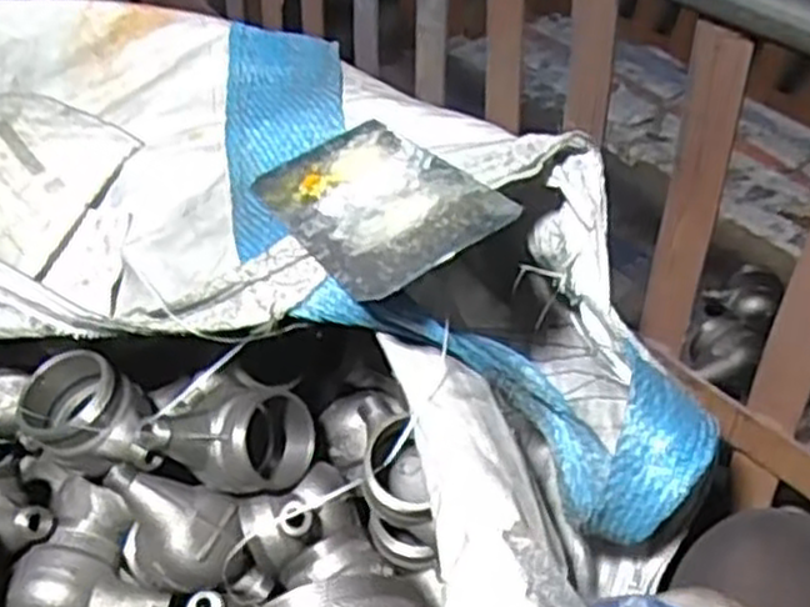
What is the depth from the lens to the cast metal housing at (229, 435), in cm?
73.6
